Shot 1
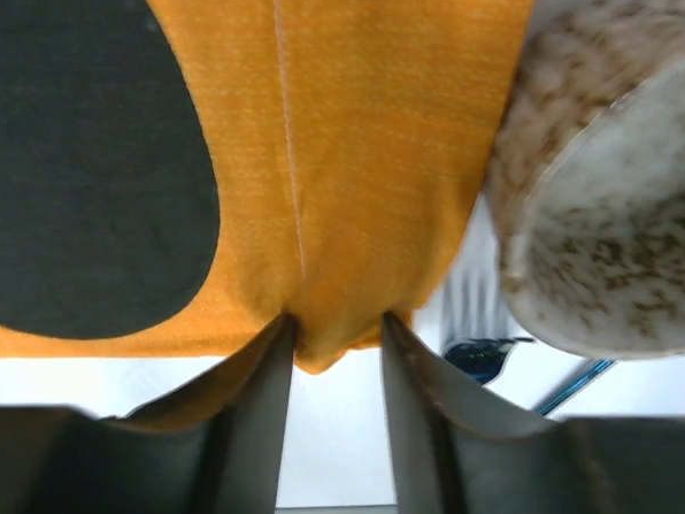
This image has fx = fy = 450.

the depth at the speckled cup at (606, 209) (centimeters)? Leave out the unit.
10.6
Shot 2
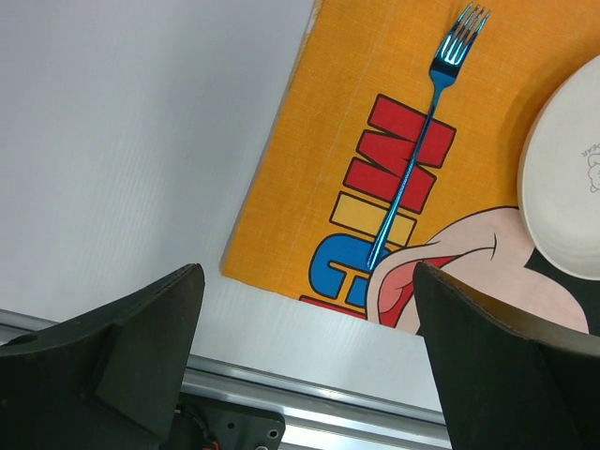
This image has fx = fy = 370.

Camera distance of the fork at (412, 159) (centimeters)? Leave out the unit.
29.8
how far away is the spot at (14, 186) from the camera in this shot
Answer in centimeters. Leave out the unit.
26.3
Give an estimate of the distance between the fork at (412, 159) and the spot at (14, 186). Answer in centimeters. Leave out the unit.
30.2
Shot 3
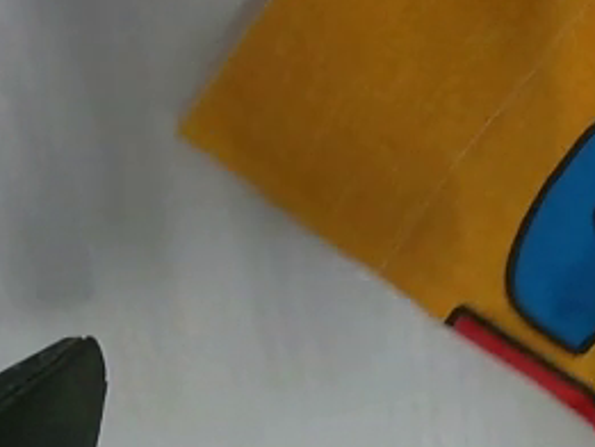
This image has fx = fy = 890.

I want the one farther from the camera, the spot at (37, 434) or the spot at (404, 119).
spot at (404, 119)
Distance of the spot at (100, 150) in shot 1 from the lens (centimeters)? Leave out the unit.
10.2
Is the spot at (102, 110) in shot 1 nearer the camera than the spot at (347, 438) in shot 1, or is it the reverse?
spot at (102, 110) in shot 1
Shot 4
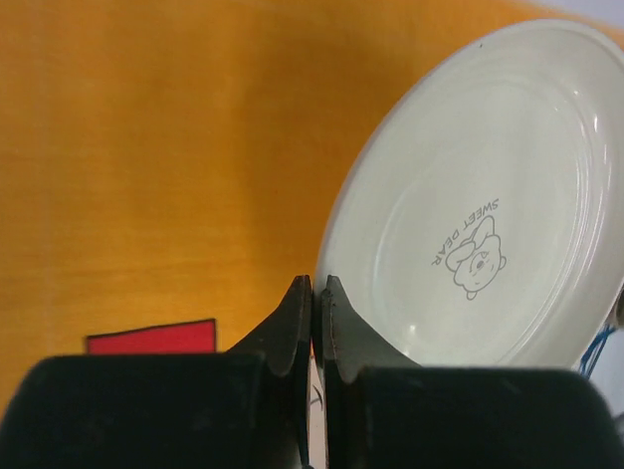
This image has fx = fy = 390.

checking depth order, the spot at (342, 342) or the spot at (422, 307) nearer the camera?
spot at (342, 342)
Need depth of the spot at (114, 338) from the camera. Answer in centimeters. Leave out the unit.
22.9
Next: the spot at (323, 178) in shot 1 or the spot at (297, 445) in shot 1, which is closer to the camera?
spot at (323, 178) in shot 1
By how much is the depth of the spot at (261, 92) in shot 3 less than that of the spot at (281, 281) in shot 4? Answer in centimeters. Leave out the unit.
12.0
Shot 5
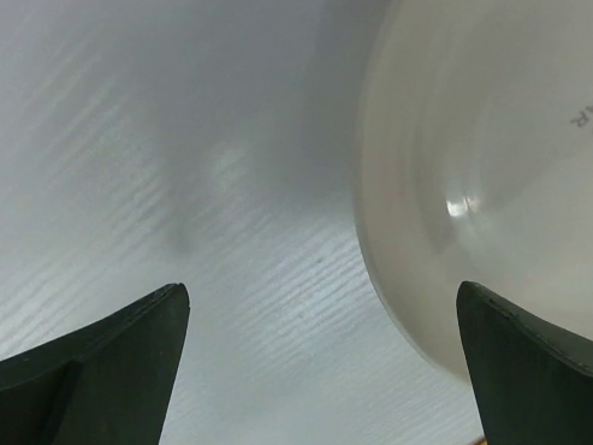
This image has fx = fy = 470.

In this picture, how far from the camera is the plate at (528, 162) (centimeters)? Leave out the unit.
15.0
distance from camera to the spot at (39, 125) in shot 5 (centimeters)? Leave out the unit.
14.5
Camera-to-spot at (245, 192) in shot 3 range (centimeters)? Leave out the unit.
15.6
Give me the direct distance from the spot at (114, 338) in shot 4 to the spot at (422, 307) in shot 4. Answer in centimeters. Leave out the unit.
17.8
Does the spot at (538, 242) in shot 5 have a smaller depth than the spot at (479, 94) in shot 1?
No
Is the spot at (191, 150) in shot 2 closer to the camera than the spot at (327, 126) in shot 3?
No
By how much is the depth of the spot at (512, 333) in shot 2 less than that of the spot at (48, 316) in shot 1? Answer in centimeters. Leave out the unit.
6.5
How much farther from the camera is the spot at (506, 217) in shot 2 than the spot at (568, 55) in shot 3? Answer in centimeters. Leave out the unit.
16.2
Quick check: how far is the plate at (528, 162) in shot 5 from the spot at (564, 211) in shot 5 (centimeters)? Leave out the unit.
2.4
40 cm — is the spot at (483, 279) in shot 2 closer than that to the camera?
Yes
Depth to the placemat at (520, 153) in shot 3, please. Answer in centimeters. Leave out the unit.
16.5
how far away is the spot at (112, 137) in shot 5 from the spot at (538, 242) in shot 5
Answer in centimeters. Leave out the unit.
14.7
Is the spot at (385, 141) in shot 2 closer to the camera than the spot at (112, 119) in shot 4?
No
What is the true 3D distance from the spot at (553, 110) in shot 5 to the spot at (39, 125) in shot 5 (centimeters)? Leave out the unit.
15.8
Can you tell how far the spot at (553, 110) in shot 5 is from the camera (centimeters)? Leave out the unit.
14.3
